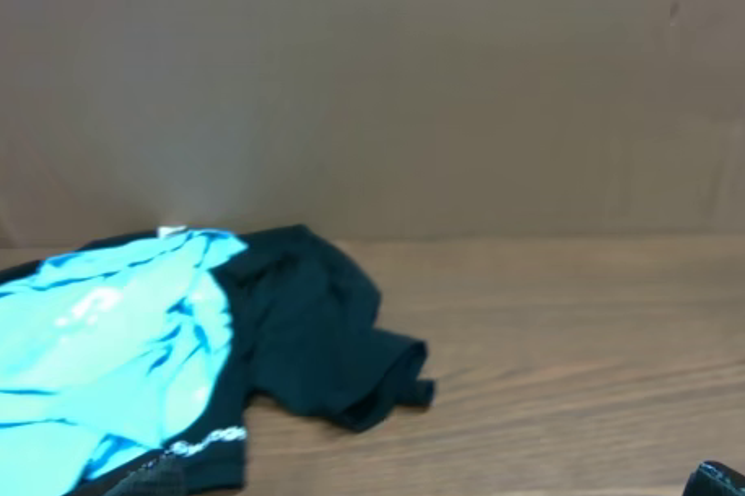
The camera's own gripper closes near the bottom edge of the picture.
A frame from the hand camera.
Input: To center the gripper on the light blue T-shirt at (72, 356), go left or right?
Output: left
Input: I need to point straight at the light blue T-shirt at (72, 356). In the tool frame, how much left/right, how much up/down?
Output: left: 25 cm, then down: 13 cm
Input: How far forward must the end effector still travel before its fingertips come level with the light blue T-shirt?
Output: about 24 cm
